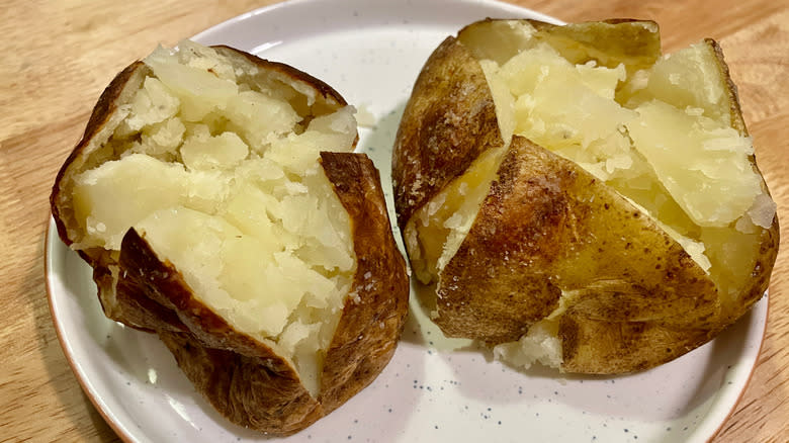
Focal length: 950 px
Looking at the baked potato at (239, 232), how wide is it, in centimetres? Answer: 8.0
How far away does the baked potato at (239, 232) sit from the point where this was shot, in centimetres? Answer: 24.8
